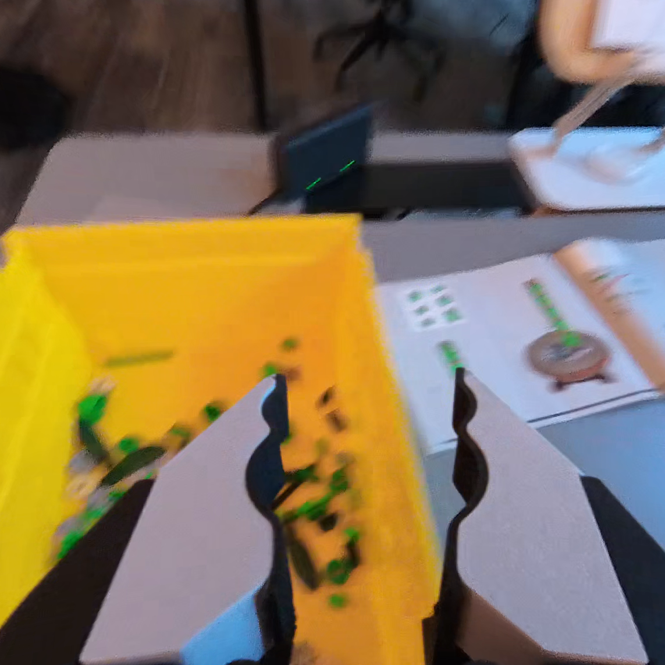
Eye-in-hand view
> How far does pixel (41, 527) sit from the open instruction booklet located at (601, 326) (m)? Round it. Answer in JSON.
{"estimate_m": 0.4}
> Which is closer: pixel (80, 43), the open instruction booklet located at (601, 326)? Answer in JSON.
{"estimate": "open instruction booklet located at (601, 326)"}
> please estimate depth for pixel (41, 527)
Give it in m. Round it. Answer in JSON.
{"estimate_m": 0.3}
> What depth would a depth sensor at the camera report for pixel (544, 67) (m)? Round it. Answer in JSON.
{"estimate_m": 2.6}
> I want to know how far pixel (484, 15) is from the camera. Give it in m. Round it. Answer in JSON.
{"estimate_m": 3.3}
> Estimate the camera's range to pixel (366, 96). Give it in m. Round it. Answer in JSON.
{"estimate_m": 2.5}
